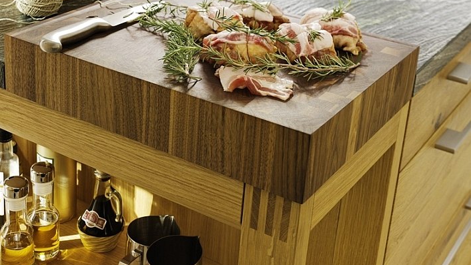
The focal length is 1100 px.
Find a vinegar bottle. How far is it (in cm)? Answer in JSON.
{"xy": [0, 174], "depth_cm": 235.0}
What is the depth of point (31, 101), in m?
2.05
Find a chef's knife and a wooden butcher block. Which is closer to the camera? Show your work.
Chef's knife: at (89, 28), depth ≈ 199.5 cm
Wooden butcher block: at (205, 109), depth ≈ 180.6 cm
Compare the depths: 180.6 < 199.5
Closer: wooden butcher block
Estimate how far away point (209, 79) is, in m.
1.88
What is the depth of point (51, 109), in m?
2.02
